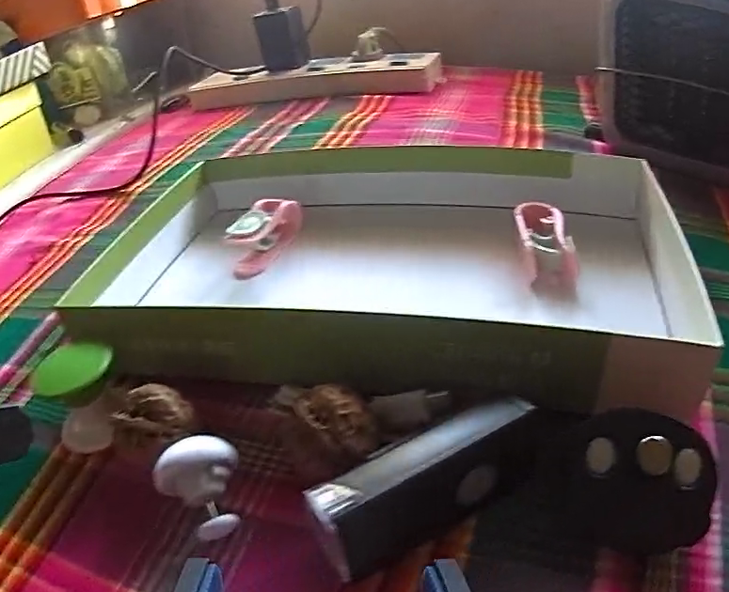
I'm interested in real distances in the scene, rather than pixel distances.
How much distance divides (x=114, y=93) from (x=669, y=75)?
61.0 cm

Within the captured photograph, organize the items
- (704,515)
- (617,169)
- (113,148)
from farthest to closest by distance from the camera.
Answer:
(113,148) > (617,169) > (704,515)

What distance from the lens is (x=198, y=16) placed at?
0.727 metres

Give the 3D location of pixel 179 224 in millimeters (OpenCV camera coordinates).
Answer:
(-97, -41, 298)

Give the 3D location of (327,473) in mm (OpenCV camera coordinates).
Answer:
(-10, 50, 158)

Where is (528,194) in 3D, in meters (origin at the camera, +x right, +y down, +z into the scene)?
(0.083, -0.054, 0.288)

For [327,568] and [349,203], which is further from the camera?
[349,203]

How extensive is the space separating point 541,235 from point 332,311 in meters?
0.121

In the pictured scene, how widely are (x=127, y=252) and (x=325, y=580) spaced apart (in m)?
0.180

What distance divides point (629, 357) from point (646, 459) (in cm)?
3.6

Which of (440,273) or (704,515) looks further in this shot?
(440,273)

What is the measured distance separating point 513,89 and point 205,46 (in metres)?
0.456

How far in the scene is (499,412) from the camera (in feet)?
0.499

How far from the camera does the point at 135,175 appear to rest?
432mm

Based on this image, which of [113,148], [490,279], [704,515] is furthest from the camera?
[113,148]

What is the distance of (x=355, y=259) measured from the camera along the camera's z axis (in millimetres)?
271

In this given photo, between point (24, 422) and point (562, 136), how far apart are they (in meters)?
0.376

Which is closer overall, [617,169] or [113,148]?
[617,169]

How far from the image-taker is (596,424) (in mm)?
151

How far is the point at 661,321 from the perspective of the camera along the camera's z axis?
0.213m

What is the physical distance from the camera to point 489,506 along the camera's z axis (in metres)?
0.156

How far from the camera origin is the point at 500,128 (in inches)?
16.37

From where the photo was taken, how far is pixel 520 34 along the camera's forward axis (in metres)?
0.611
